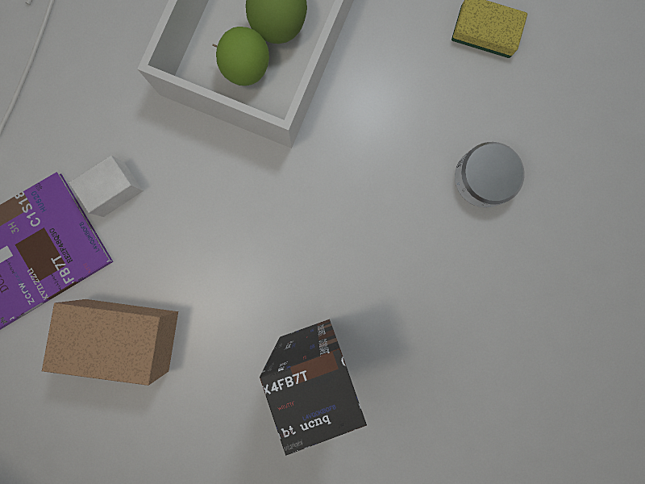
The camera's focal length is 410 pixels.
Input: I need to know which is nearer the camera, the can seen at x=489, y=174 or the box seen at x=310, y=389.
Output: Comparing the can seen at x=489, y=174 and the box seen at x=310, y=389, the smaller distance from the camera belongs to the box.
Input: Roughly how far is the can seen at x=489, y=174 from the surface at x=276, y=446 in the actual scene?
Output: The estimated distance from the surface at x=276, y=446 to the can seen at x=489, y=174 is 45.9 cm.
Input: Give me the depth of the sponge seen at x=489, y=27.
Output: The distance from the camera to the sponge seen at x=489, y=27 is 57.5 cm.
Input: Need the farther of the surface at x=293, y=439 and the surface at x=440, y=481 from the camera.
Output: Of the surface at x=293, y=439 and the surface at x=440, y=481, the camera is farther from the surface at x=440, y=481.
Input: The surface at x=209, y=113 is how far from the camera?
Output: By my estimate, the surface at x=209, y=113 is 57.3 cm from the camera.
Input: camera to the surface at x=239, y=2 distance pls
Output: The surface at x=239, y=2 lies at roughly 59.1 cm from the camera.
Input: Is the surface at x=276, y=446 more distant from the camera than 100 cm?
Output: no
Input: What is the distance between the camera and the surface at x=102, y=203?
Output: By my estimate, the surface at x=102, y=203 is 53.0 cm from the camera.
